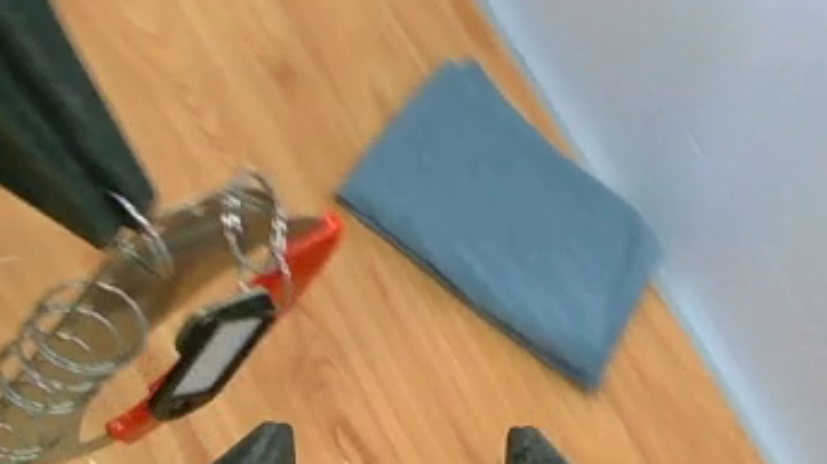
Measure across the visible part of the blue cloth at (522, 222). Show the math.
True span ≈ 23.6 cm
Edge pixels: (393, 122), (632, 308)
Apparent span = √((632 - 393)² + (308 - 122)²) = 303 px
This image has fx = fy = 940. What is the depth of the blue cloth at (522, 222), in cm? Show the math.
Distance from the camera = focal length · true span / apparent span = 940 · 23.6 / 303 = 73.2 cm
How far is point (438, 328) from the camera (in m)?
0.667
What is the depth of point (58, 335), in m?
0.197
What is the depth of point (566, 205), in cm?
76.8
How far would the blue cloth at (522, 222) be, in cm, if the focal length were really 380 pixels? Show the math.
Distance from the camera = focal length · true span / apparent span = 380 · 23.6 / 303 = 29.6 cm
